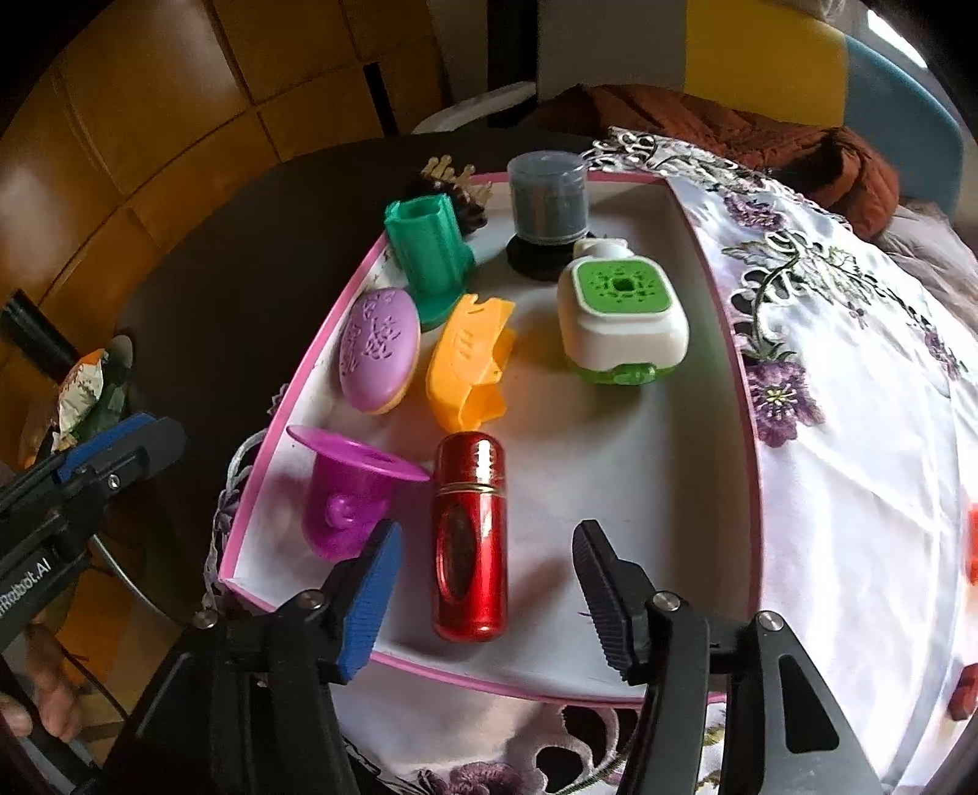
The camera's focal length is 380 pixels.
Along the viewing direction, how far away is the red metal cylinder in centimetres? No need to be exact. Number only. 12
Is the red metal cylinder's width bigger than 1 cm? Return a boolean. true
